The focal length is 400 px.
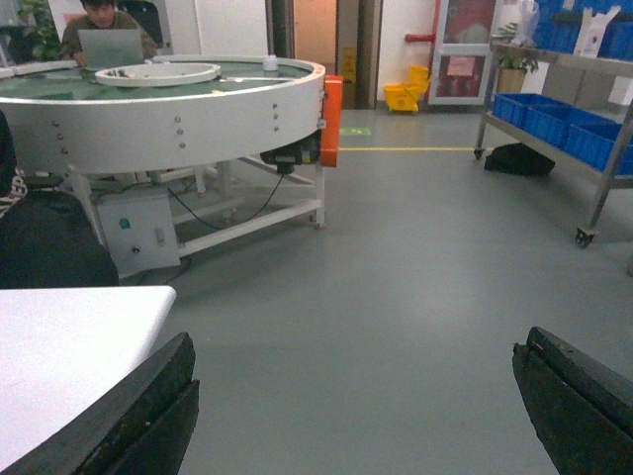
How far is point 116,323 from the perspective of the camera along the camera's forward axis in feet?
1.589

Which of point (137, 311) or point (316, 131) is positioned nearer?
point (137, 311)

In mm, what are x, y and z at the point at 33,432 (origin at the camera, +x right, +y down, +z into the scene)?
(-263, 167, 361)

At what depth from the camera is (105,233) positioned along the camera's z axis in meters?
1.492

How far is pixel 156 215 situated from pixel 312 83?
0.856m

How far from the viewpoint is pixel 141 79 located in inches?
69.22

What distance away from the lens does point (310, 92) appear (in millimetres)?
1735

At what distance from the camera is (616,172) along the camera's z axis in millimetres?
1931

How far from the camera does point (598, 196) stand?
200.9 cm

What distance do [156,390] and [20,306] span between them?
569 millimetres

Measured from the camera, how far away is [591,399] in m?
0.077

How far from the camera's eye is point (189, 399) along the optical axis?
0.319ft

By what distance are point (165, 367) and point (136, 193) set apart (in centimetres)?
160.3

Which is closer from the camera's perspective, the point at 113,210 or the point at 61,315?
the point at 61,315

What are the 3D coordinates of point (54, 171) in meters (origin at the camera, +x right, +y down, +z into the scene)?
(-0.907, -0.258, 1.339)

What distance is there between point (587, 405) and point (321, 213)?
2.209 metres

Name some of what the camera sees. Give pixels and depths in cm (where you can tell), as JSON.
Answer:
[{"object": "stainless-steel shelf rack", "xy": [604, 65], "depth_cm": 196.8}, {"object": "glass-fronted cabinet door", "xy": [461, 65]}]

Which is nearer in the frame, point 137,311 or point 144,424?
point 144,424
